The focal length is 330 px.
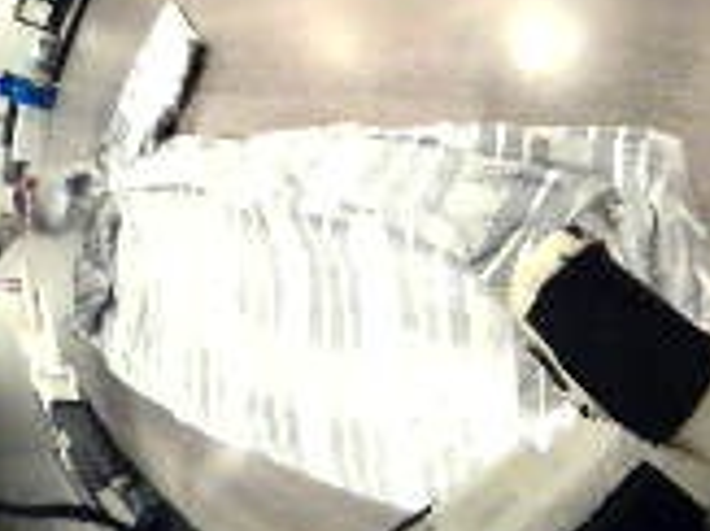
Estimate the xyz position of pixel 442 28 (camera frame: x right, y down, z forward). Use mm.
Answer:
(44, -139, 156)

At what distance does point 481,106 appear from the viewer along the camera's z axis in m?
0.15

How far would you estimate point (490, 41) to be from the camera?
14.2cm

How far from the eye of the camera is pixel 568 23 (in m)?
0.12

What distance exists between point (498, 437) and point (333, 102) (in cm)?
22.8

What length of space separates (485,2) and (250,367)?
11.43 inches

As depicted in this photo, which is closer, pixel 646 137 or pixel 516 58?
pixel 646 137

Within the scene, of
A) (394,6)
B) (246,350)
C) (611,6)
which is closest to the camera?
(611,6)

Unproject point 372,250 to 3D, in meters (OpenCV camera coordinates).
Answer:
(0.010, -0.008, 0.194)

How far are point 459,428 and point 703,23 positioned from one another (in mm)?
273

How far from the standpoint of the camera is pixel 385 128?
18.3 cm

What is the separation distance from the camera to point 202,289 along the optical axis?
0.26 metres

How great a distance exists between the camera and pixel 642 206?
4.43 inches

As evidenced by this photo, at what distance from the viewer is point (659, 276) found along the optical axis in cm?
11.0

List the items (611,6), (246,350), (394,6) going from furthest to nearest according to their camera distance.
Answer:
(246,350) → (394,6) → (611,6)

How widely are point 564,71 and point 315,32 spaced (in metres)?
0.18

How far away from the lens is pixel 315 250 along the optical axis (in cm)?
21.0

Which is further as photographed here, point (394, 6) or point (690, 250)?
point (394, 6)

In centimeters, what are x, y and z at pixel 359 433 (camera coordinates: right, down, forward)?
(-0.3, 11.1, 22.2)

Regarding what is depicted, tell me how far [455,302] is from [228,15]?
0.33 metres

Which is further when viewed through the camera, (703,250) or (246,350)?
(246,350)

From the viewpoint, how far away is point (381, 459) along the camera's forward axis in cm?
21.8

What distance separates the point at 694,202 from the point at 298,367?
0.25 metres
